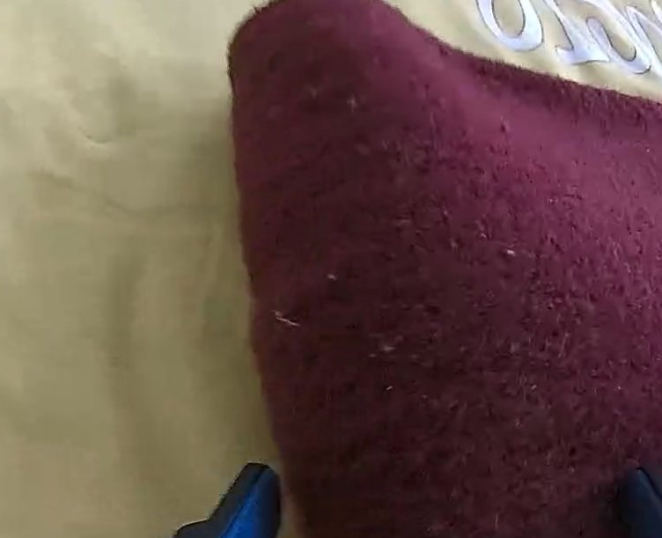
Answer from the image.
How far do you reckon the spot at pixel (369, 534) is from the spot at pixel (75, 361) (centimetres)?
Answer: 9.5
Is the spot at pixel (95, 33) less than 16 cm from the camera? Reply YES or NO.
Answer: NO
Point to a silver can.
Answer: silver can not visible
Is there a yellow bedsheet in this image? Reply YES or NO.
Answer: YES
